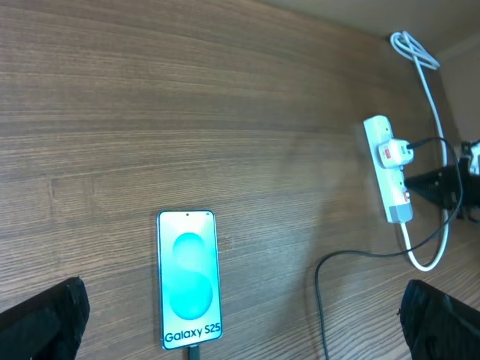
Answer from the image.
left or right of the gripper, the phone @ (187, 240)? left
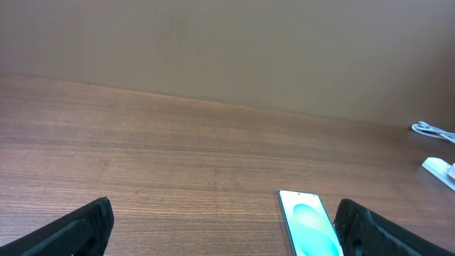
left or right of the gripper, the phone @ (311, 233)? right
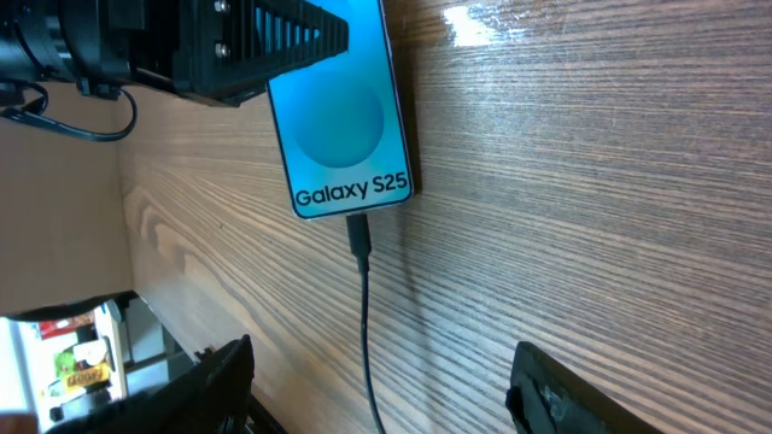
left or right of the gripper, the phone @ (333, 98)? left
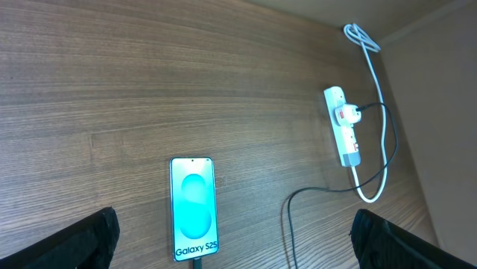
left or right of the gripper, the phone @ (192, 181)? left
